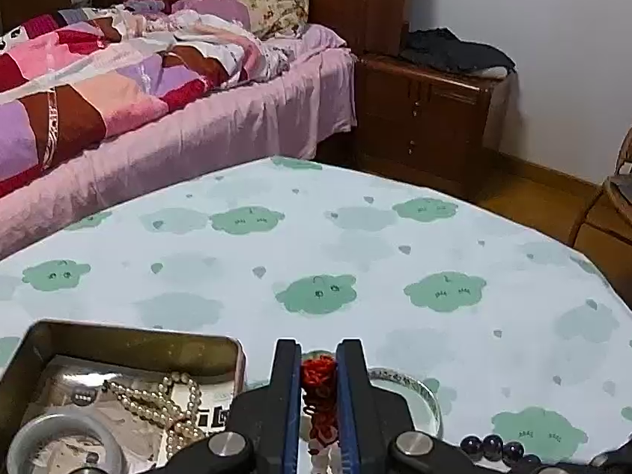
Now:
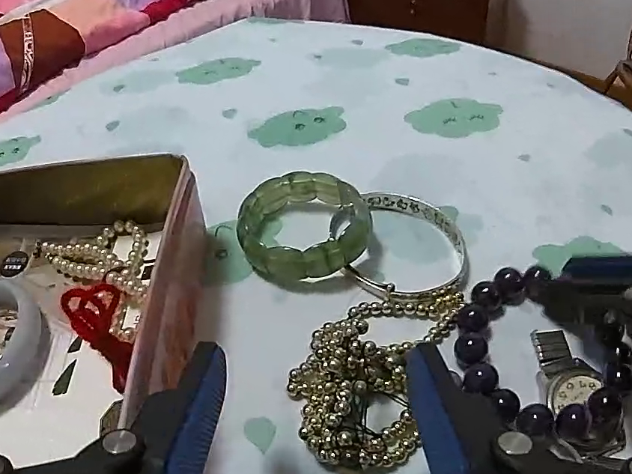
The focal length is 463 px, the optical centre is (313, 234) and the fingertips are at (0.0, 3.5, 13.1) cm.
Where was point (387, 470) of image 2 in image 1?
out of view
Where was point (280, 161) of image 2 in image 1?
[302, 326]
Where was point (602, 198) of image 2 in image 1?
[556, 369]
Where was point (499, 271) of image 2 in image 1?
[465, 438]
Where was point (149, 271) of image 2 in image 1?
[204, 419]
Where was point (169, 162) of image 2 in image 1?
[228, 345]
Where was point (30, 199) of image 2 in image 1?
[96, 342]
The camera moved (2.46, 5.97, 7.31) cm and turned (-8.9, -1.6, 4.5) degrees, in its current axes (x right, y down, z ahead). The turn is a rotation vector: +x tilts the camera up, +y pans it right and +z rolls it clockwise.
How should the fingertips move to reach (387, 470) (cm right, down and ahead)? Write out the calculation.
Match in image 1: out of view, so can't triangulate
Depth by eye ~ 13.9 cm
Right of the camera ~ 2.5 cm
Down from the camera ~ 7.9 cm
Offset = (right, down, depth) - fingertips = (2.5, 7.9, 13.9) - (0.0, 3.5, 13.1) = (2.5, 4.4, 0.8) cm
Between the fingers? no
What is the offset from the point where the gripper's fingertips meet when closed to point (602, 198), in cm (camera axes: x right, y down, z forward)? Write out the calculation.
Match in image 1: (556, 369)
Lens distortion: too large to triangulate
Depth by eye ~ 23.0 cm
Right of the camera ~ 16.8 cm
Down from the camera ~ -2.1 cm
Offset = (right, down, depth) - fingertips = (16.8, -2.1, 23.0) - (0.0, 3.5, 13.1) = (16.8, -5.6, 9.9) cm
Between the fingers? no
